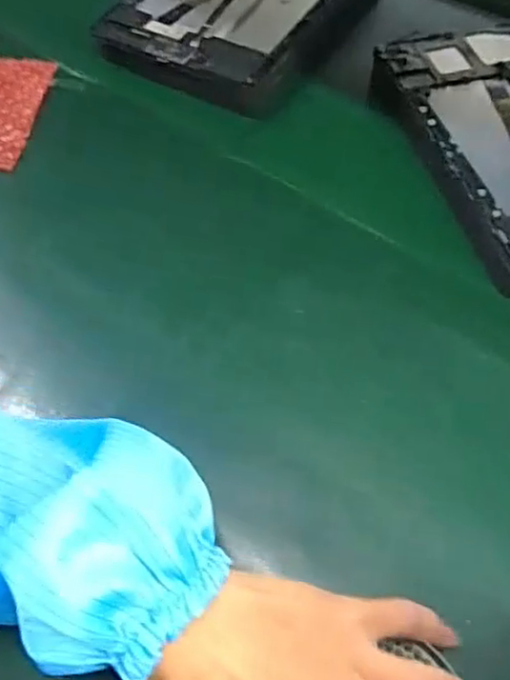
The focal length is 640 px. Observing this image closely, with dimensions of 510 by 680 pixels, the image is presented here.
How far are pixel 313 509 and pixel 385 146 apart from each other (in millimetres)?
273

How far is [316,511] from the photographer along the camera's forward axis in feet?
1.113

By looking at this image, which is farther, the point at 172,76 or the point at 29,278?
the point at 29,278

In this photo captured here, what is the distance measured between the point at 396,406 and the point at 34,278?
352 mm

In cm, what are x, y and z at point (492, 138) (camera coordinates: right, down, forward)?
(16.9, -14.2, 45.6)

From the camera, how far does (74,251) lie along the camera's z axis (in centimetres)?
55.7

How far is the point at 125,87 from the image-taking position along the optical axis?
0.511 m

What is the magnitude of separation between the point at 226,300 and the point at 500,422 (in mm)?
271

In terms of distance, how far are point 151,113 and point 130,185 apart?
5.6 centimetres

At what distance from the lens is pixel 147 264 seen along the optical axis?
556 millimetres

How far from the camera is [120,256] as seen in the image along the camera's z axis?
21.88 inches

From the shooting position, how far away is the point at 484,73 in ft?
1.599

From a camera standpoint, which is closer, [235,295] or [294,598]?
[294,598]

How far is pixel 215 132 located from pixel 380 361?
22.7 centimetres

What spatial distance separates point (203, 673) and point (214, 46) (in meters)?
0.446

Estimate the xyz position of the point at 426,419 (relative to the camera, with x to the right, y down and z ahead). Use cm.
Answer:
(9.8, 4.6, 36.0)

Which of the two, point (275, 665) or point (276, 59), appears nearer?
point (275, 665)

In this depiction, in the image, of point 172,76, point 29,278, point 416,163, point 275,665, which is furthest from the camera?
point 29,278

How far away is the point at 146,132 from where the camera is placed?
0.498m

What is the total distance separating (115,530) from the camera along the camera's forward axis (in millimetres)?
238

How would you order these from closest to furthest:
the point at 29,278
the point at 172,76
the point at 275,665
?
the point at 275,665 < the point at 172,76 < the point at 29,278

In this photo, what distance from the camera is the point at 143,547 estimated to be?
241 millimetres

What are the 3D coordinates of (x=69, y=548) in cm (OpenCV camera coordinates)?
(-6.8, 7.6, 23.3)
